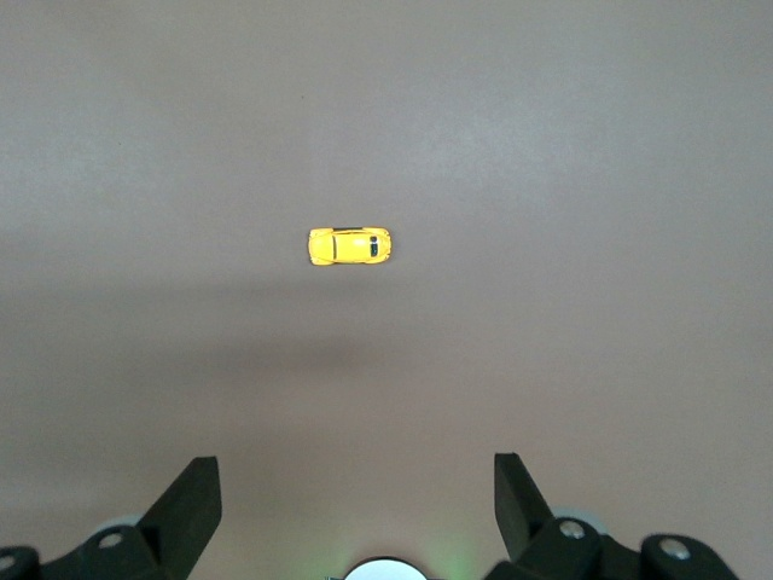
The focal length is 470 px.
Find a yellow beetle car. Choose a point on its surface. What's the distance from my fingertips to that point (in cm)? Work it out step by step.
Where the fingertips would meet: pixel (358, 462), depth: about 16.4 cm
Yellow beetle car: pixel (331, 244), depth: about 57.6 cm
Ahead = object depth - fingertip depth = 57.6 - 16.4 = 41.2 cm
Right of the fingertips: about -6.0 cm
Down from the fingertips: about -11.8 cm
Distance = sqrt(ahead^2 + right^2 + down^2) = sqrt(41.2^2 + (-6.0)^2 + (-11.8)^2) = 43.3 cm
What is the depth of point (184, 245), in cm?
62.2
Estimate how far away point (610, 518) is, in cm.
67.7
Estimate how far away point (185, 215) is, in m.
0.614
